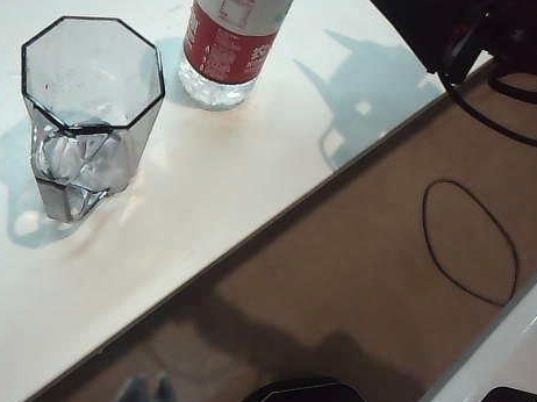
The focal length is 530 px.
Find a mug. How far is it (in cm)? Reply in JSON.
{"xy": [90, 115], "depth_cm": 39.9}
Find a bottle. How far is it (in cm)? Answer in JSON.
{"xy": [242, 9], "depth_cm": 33.1}
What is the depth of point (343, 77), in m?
0.469
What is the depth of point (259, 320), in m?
0.905
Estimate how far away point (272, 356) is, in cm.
88.4
